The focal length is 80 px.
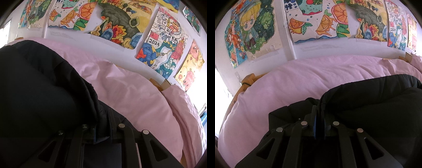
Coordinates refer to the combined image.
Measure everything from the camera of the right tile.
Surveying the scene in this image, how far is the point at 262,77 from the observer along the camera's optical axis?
23.0 cm

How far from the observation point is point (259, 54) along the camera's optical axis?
0.314 m

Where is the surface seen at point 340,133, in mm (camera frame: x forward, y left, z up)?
(60, -19, -42)

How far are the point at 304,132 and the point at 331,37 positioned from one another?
1.160 feet

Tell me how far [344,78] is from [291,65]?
0.181 m

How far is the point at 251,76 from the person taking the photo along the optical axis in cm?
34.7

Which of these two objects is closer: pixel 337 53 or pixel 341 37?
pixel 341 37

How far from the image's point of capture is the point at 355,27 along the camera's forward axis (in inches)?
10.30

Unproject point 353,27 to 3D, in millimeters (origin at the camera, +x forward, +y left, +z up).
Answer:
(264, -159, 277)

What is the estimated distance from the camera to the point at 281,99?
0.167 metres

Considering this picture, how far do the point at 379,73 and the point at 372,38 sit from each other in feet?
0.715

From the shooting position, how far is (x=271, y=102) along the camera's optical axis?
16.0 centimetres

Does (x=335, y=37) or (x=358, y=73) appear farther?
(x=335, y=37)

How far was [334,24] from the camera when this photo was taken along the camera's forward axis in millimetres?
255

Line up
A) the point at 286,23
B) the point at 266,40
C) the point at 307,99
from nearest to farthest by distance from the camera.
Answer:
the point at 307,99
the point at 286,23
the point at 266,40

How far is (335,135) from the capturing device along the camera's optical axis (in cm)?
6.3

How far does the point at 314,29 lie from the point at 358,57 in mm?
224
